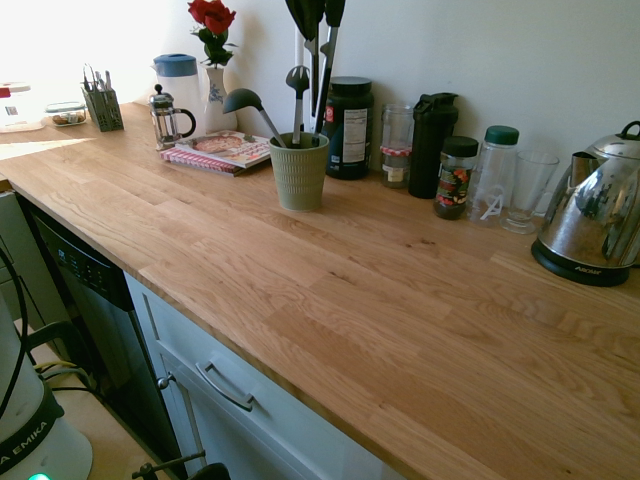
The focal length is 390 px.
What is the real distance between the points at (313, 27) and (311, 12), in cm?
2.9
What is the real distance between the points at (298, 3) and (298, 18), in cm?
2.7
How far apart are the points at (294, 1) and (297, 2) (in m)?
0.006
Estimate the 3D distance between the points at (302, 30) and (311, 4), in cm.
5.1
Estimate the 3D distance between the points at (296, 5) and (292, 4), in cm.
0.8
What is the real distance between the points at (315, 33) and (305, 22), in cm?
3.1
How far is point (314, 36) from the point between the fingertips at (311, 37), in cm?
1.0
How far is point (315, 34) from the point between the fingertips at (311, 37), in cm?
1.1
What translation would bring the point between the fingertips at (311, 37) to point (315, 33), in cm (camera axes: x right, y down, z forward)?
0.7, -0.3, -0.9
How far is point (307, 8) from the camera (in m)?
0.662
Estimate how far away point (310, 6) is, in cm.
66.1
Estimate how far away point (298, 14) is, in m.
0.681
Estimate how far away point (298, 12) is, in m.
0.678
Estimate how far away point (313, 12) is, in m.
0.677
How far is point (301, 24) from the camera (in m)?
0.695
